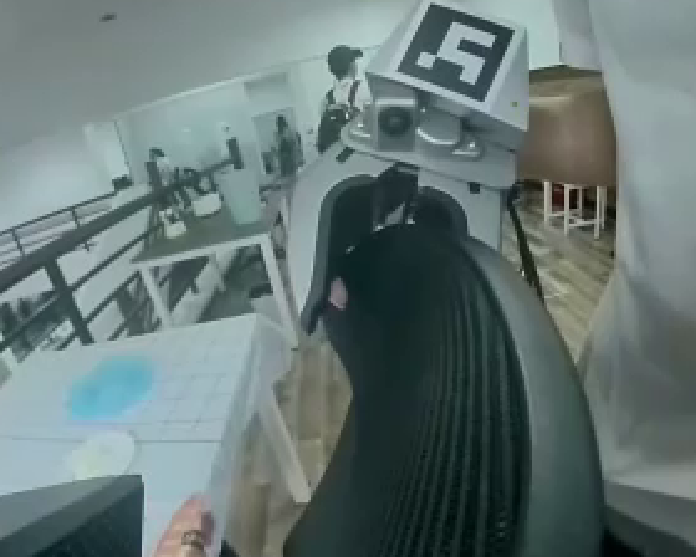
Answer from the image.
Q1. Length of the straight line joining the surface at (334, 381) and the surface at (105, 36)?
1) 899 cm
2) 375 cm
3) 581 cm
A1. 3) 581 cm

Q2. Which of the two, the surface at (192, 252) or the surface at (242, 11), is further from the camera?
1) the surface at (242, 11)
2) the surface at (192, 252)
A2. 1) the surface at (242, 11)

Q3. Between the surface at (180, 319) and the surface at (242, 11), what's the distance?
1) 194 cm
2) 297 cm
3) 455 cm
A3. 3) 455 cm

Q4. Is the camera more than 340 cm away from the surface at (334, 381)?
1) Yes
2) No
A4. 2) No

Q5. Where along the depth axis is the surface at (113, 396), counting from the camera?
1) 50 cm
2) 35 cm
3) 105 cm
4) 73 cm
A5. 4) 73 cm

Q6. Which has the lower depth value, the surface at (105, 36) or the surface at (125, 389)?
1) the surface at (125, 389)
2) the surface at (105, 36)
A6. 1) the surface at (125, 389)

